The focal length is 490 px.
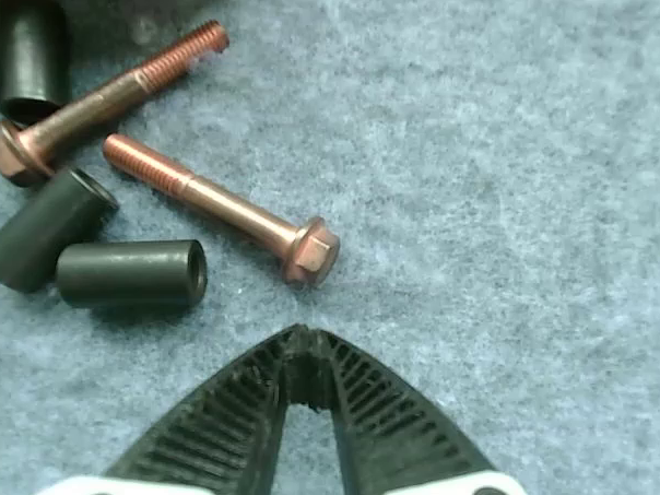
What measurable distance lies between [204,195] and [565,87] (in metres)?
0.110

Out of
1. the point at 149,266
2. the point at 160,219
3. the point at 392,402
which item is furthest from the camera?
the point at 160,219

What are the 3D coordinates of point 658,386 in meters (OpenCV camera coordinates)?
(0.090, 0.038, 0.132)

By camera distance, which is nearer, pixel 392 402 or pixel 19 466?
pixel 392 402

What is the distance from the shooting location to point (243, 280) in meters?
0.141

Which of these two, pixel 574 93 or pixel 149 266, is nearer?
pixel 149 266

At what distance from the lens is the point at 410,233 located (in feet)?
0.463

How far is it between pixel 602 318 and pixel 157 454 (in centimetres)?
11.7

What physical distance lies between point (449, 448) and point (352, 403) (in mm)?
21

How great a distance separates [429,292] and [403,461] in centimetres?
6.2

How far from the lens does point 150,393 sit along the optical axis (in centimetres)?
13.8

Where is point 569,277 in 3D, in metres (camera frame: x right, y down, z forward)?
(0.068, 0.008, 0.138)

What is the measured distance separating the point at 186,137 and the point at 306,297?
0.060 m

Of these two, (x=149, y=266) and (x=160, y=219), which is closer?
(x=149, y=266)

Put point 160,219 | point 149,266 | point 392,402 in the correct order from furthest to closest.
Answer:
point 160,219 → point 149,266 → point 392,402

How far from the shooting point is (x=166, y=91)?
0.495 ft

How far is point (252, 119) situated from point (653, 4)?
12.9 cm

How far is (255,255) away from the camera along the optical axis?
142mm

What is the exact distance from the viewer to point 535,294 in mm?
137

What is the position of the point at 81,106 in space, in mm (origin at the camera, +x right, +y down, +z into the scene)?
(-69, -39, 141)

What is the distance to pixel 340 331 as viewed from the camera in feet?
0.452

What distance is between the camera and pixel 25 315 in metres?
0.143

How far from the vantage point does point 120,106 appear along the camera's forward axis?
0.143 metres
